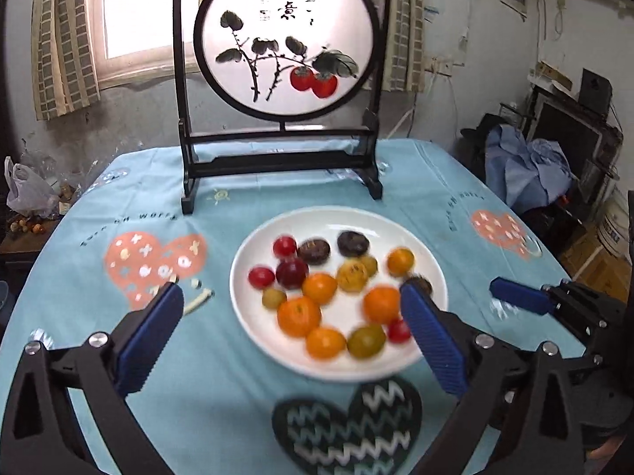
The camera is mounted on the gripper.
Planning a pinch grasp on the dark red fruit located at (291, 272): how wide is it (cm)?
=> Approximately 3.3 cm.
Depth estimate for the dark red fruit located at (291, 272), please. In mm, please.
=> It's 296 mm away.
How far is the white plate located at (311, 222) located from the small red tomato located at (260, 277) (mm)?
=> Approximately 130 mm.
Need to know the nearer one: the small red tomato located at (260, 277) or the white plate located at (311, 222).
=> The small red tomato is closest.
